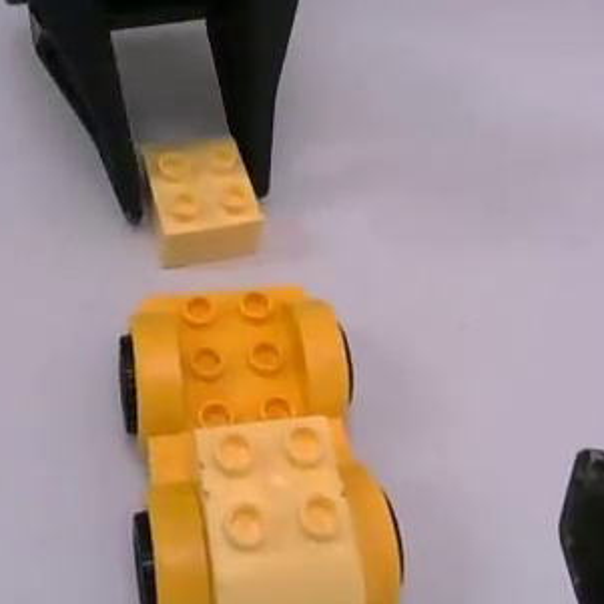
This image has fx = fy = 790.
- Is the block at (209, 217) narrow enough to fit in the gripper, which opens to 2 cm? (yes/no)
= No
- To get the block at (209, 217) to the horizontal middle of the wrist-camera image, which way does it need to be moved sideways?
= right
